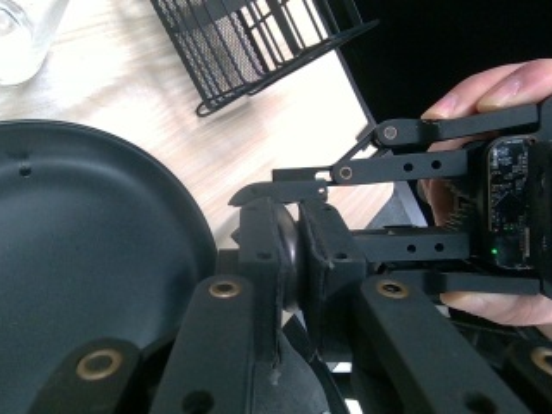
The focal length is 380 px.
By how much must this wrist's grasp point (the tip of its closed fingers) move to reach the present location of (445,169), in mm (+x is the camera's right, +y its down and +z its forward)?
(63, -22, 34)

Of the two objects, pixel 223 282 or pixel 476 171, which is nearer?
pixel 223 282

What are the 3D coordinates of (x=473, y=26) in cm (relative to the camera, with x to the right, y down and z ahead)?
(30.2, -27.7, 59.5)

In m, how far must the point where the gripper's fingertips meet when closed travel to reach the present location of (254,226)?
0.019

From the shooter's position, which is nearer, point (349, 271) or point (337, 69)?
point (349, 271)

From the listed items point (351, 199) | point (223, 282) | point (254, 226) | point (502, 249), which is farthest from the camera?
point (351, 199)

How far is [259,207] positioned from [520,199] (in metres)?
0.093

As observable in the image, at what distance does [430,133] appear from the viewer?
14.5cm

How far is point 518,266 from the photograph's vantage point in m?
0.140

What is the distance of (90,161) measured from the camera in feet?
0.767

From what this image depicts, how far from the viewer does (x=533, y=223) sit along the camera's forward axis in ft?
0.421

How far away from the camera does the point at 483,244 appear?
14.6cm

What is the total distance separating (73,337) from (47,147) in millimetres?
118

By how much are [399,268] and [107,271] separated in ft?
0.600

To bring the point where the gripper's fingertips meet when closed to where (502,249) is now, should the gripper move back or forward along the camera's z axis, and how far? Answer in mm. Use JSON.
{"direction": "forward", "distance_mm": 26}

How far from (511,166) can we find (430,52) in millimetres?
588

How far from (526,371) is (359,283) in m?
0.030

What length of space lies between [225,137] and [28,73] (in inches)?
6.29

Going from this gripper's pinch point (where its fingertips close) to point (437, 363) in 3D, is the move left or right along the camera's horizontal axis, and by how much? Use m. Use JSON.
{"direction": "right", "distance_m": 0.022}

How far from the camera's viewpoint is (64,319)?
22.0cm

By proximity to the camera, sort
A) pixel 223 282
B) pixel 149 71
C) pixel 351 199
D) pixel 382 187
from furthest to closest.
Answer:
pixel 382 187 → pixel 351 199 → pixel 149 71 → pixel 223 282

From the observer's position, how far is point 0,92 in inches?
8.88

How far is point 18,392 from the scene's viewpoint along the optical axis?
200mm

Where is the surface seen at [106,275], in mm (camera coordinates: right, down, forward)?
(-112, 45, 239)

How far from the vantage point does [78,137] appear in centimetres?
22.4

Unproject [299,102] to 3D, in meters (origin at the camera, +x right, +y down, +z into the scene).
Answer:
(0.025, -0.115, 0.414)

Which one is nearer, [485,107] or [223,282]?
[223,282]
